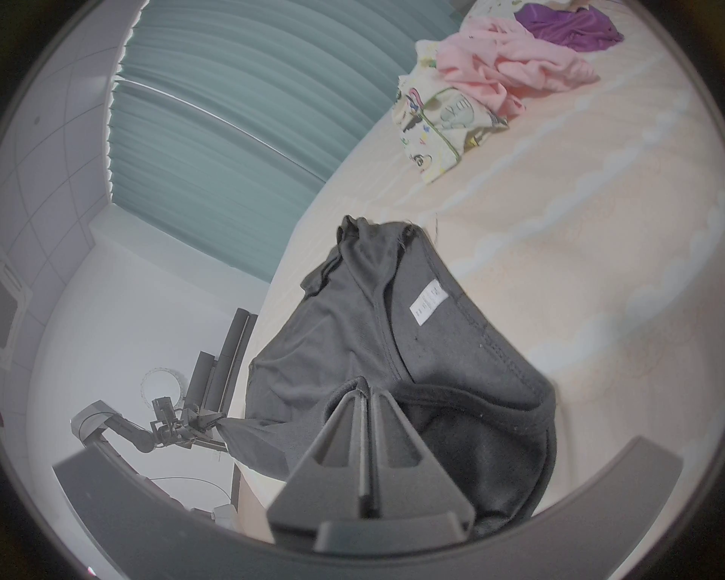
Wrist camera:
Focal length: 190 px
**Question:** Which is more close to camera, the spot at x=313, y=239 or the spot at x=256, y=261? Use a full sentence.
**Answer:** Of the spot at x=313, y=239 and the spot at x=256, y=261, nearest the camera position is the spot at x=313, y=239.

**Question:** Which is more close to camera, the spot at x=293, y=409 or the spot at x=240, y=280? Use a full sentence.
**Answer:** Of the spot at x=293, y=409 and the spot at x=240, y=280, nearest the camera position is the spot at x=293, y=409.

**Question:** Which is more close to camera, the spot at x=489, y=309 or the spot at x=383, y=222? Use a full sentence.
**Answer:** Of the spot at x=489, y=309 and the spot at x=383, y=222, nearest the camera position is the spot at x=489, y=309.

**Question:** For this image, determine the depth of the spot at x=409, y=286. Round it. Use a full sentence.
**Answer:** From the viewpoint of this photo, the spot at x=409, y=286 is 0.16 meters away.

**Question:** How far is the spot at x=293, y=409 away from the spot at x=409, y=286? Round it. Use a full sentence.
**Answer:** The 3D distance between the spot at x=293, y=409 and the spot at x=409, y=286 comes to 0.22 meters.

